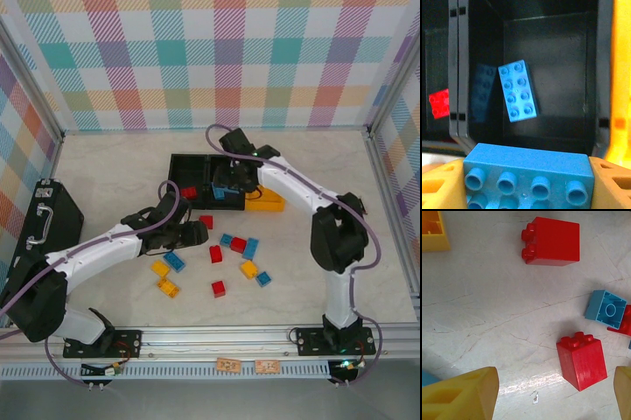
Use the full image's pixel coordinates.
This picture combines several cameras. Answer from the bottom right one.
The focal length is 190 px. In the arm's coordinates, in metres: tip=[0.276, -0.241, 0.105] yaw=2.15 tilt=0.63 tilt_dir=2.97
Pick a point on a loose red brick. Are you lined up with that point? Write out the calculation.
Loose red brick: at (582, 361)
Where the gripper would land if it went straight down: (512, 344)
Gap right in the image ≈ 0.053 m
Gap up in the image ≈ -0.013 m
Image right, in the arm's axes = (cos(yaw), sin(yaw)) = (cos(2.15), sin(2.15)) = (-0.547, 0.837)
Image up, in the arm's axes = (-sin(yaw), cos(yaw)) = (-0.837, -0.547)
Move = gap right × image right + gap up × image up = 0.053 × (-0.547, 0.837) + (-0.013) × (-0.837, -0.547) = (-0.018, 0.051) m
New position = tip + move = (0.276, -0.241) + (-0.018, 0.051) = (0.258, -0.190) m
Length of the move = √((-0.018)² + 0.051²) = 0.054 m
Lined up (within 0.02 m)? 0.054 ≥ 0.02, so no
